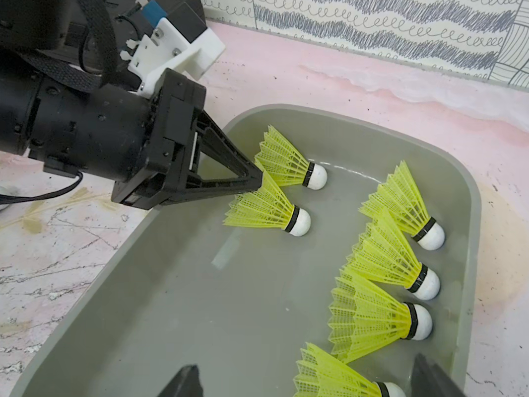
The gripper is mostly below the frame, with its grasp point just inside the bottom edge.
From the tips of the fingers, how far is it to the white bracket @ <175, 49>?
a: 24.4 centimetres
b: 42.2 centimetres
a
